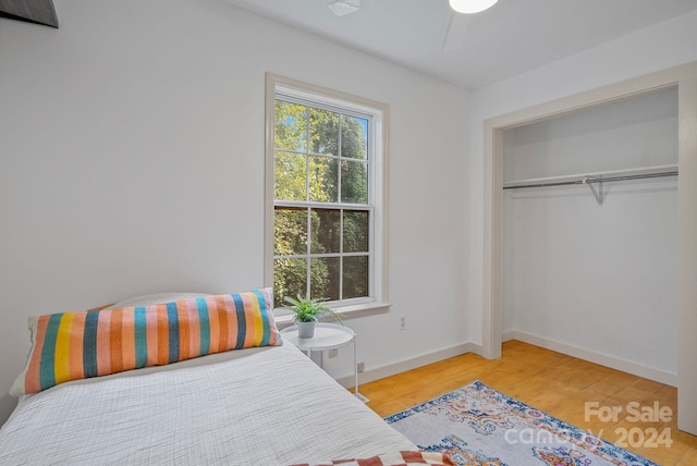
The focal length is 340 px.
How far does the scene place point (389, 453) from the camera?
3.06ft

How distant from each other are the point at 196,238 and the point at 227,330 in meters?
0.69

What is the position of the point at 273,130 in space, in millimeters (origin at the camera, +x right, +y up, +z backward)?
(-510, 704, -2346)

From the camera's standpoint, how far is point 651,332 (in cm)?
292

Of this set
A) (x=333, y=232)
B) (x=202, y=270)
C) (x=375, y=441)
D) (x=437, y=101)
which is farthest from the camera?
(x=437, y=101)

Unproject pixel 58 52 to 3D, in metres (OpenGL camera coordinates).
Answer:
(-1.47, 0.91, -1.73)

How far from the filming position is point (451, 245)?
11.2ft

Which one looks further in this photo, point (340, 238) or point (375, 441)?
point (340, 238)

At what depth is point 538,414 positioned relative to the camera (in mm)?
2322

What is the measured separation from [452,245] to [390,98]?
4.99ft

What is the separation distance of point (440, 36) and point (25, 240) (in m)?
2.79

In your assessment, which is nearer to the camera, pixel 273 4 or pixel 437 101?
pixel 273 4

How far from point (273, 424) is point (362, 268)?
6.26ft

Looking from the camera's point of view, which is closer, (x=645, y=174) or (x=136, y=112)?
(x=136, y=112)

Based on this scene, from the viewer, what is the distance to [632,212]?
3025mm

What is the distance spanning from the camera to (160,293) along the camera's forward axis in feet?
6.41

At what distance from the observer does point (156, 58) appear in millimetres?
1973

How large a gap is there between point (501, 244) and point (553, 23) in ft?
6.25

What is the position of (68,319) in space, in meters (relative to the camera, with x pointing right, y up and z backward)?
(-1.19, -0.37, -1.45)

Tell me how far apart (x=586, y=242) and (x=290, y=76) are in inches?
123

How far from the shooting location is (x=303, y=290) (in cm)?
262

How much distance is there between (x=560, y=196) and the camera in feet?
11.6

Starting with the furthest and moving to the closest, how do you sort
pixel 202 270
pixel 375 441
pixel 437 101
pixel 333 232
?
pixel 437 101
pixel 333 232
pixel 202 270
pixel 375 441
